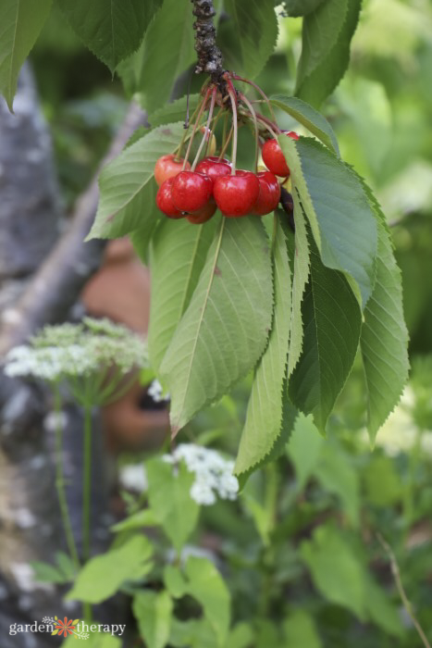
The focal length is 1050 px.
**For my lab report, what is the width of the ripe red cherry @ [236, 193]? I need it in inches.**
about 0.9in

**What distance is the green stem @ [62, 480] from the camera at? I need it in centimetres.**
about 85.3cm

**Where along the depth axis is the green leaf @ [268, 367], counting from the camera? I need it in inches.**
about 19.5in

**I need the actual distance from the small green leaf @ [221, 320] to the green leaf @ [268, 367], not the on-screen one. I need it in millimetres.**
about 37mm

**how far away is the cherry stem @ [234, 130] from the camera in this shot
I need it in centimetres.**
about 48.5cm

